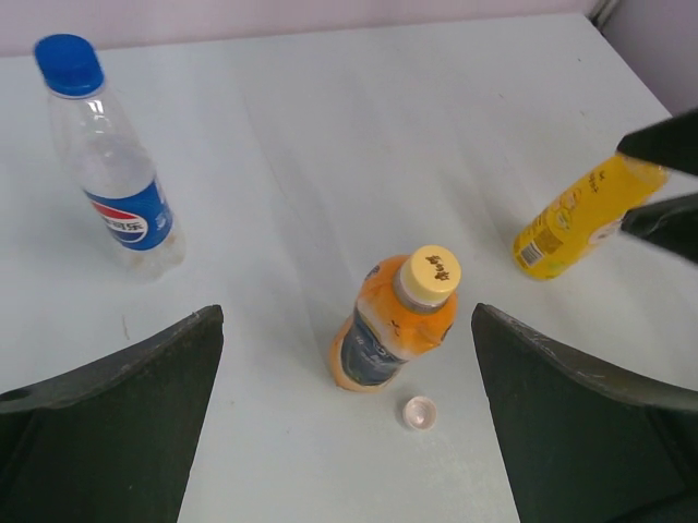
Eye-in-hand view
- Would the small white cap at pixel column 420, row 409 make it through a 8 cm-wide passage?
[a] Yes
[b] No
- a
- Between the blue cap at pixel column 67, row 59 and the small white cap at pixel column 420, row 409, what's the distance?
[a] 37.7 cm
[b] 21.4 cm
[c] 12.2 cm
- a
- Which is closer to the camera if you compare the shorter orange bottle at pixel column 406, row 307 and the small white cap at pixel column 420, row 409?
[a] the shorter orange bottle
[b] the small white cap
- a
